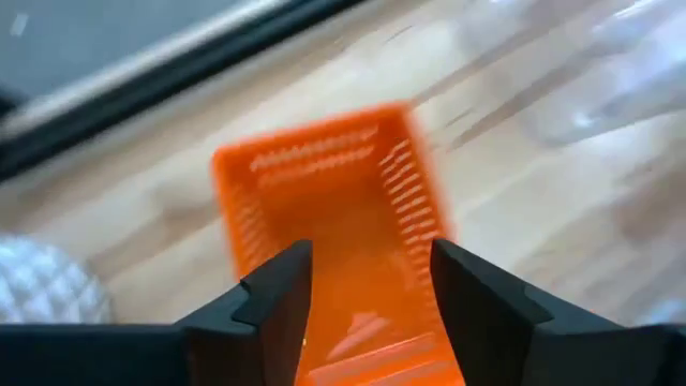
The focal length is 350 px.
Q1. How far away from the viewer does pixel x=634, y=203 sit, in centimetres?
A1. roughly 26.1 centimetres

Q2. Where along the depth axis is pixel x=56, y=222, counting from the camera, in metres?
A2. roughly 0.239 metres

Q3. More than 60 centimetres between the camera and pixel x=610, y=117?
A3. nope

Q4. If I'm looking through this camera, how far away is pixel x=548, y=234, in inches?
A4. roughly 10.0 inches

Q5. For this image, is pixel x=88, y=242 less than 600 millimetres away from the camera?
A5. yep

